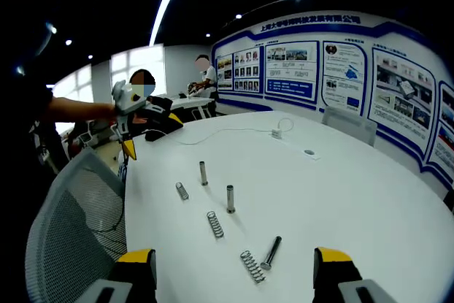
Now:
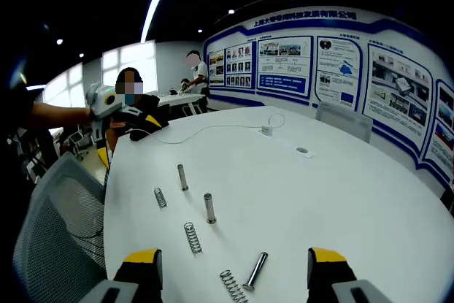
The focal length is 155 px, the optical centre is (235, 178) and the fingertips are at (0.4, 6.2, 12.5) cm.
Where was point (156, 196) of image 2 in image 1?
[178, 190]
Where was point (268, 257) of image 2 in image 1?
[282, 241]
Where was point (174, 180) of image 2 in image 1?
[194, 176]
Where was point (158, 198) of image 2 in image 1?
[180, 192]
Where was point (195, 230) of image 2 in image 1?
[217, 218]
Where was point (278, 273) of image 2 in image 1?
[290, 257]
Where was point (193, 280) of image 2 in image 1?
[215, 261]
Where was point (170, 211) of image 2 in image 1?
[192, 203]
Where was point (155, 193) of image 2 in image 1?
[176, 187]
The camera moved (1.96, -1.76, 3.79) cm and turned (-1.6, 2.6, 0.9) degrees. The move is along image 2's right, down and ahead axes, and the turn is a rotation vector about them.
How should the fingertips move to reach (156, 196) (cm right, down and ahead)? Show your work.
In image 1: (178, 190)
Lens distortion: too large to triangulate
Depth ≈ 28.7 cm
Right of the camera ≈ -16.2 cm
Down from the camera ≈ 3.7 cm
Offset = (right, down, depth) − fingertips = (-16.2, 3.7, 28.7) − (0.4, 6.2, 12.5) = (-16.6, -2.5, 16.2) cm
Between the fingers? no
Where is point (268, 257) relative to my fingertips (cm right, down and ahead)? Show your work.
In image 1: (282, 241)
Lens distortion: too large to triangulate
Depth ≈ 19.8 cm
Right of the camera ≈ 4.7 cm
Down from the camera ≈ 11.4 cm
Offset = (right, down, depth) − fingertips = (4.7, 11.4, 19.8) − (0.4, 6.2, 12.5) = (4.3, 5.2, 7.3) cm
Between the fingers? no
